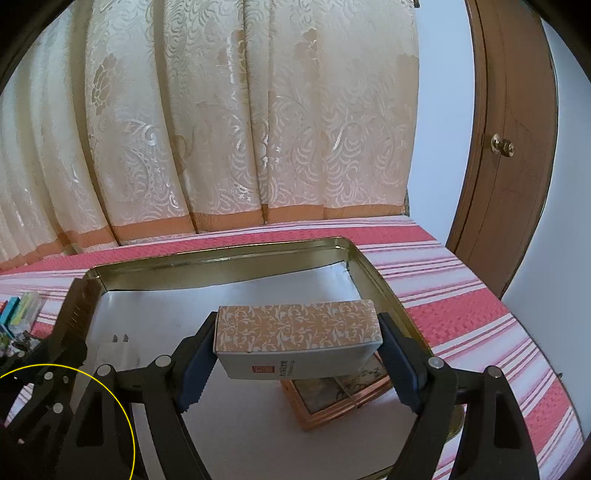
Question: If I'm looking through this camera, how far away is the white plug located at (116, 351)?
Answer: About 12.4 centimeters

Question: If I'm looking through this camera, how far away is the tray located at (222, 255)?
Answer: About 21.2 centimeters

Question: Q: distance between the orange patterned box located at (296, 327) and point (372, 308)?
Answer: About 3.8 centimeters

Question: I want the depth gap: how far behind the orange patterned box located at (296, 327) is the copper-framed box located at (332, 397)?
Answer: About 2.3 centimeters

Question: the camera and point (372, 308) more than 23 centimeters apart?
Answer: No

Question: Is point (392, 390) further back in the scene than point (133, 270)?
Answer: No

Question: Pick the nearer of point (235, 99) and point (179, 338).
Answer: Point (179, 338)

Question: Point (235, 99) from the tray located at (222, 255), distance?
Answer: About 19.0 centimeters

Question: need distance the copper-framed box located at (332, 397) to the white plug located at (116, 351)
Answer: About 16.6 centimeters

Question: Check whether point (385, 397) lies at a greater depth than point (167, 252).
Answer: No

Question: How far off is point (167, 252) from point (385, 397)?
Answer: About 31.6 centimeters

